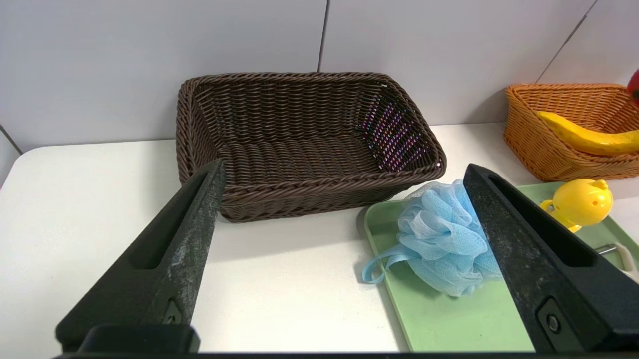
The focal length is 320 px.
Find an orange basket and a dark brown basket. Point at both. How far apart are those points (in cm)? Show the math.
Orange basket: pixel (595, 105), depth ≈ 62.2 cm
Dark brown basket: pixel (322, 140), depth ≈ 49.7 cm
Difference in the image plane ≈ 54.2 cm
Depth difference = 62.2 - 49.7 = 12.5 cm
Straight-line distance = sqrt(difference in the image plane^2 + depth difference^2) = sqrt(54.2^2 + 12.5^2) = 55.6 cm
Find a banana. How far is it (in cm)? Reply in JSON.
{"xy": [593, 142], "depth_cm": 53.5}
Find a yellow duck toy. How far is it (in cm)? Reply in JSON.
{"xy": [580, 202], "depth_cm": 35.0}
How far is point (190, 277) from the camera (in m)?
0.09
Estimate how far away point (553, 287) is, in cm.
7.7
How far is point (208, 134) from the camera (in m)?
0.43
